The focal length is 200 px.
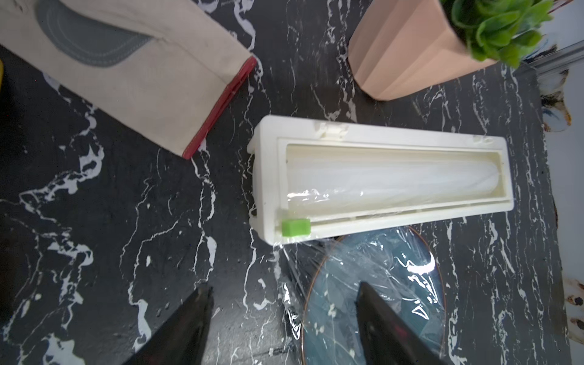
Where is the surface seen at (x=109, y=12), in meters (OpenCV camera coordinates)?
(-0.153, -0.135, 0.176)

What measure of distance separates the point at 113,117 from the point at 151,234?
103 mm

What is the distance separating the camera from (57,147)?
0.550 ft

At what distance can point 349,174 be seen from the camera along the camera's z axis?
0.182m

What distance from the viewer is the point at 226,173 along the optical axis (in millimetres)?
214

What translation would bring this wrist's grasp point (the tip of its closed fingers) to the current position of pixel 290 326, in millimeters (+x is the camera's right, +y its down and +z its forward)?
(5, 102, 130)

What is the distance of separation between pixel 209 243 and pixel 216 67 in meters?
0.167

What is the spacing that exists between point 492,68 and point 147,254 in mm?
660

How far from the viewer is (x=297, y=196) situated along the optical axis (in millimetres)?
161

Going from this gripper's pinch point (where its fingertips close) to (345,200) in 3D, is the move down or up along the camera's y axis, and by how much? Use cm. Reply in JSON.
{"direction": "up", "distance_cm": 3.3}

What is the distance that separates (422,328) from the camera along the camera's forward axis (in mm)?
265

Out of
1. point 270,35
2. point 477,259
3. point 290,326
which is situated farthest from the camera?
point 477,259

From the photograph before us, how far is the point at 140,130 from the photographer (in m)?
0.185

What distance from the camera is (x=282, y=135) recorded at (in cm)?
15.7

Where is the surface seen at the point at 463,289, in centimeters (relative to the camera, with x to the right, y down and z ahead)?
(28.9, 16.9, 33.2)

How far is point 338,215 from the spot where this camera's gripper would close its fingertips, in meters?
0.093

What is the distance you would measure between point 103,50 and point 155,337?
0.222 meters

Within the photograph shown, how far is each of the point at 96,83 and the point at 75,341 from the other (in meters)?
0.199

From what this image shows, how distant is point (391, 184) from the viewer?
20.0 centimetres

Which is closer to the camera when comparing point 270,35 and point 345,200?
point 345,200

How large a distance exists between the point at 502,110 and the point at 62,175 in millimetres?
695

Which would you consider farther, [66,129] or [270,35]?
[270,35]

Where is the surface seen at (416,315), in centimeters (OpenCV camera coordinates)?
(17.1, 16.8, 26.6)

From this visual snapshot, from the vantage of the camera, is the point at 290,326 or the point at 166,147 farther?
the point at 290,326

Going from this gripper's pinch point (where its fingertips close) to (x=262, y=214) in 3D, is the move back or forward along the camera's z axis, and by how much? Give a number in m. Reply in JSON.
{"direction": "forward", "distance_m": 0.054}

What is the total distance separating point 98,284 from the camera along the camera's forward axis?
0.170m

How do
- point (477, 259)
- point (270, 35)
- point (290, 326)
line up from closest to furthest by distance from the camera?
point (290, 326), point (270, 35), point (477, 259)
